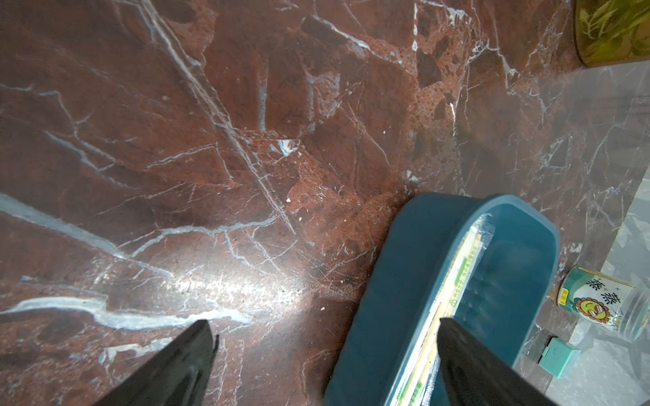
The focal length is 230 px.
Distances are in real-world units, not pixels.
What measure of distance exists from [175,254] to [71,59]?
95 millimetres

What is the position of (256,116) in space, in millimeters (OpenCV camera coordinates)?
(-39, -47, 133)

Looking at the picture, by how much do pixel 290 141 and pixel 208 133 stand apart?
47 millimetres

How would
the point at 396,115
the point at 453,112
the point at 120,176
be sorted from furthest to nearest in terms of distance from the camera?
the point at 453,112
the point at 396,115
the point at 120,176

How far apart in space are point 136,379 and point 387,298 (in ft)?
0.467

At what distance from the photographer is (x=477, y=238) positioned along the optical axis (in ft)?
0.722

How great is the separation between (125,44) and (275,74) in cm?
6.9

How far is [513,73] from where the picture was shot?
0.222 m

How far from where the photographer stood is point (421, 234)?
15.6 cm

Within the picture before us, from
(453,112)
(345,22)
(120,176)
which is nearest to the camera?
(120,176)

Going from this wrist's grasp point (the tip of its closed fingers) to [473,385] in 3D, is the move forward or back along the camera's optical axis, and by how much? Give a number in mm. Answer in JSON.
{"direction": "back", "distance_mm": 26}

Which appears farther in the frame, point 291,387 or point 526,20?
point 526,20

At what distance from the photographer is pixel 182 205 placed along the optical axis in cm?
12.7

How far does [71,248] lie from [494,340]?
33.5 centimetres

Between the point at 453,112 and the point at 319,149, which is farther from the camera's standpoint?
the point at 453,112

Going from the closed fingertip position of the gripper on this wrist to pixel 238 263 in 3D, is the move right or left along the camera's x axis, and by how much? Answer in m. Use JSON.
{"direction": "left", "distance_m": 0.055}

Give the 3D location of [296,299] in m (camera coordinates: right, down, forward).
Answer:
(-0.021, 0.069, 0.172)

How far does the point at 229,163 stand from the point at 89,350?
12.1 centimetres

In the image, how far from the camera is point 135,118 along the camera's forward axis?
110mm

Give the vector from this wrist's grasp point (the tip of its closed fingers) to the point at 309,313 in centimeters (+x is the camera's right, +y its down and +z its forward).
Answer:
(-1.1, 3.3, 8.6)

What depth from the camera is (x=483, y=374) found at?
0.064 meters

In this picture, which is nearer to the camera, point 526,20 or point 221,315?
point 221,315

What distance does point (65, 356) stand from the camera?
0.119m

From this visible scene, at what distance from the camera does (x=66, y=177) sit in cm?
10.4

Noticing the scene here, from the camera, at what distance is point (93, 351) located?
4.88 inches

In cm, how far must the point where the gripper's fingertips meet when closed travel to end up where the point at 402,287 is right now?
7.9

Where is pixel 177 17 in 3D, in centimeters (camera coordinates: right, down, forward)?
(-7.0, -8.3, 10.8)
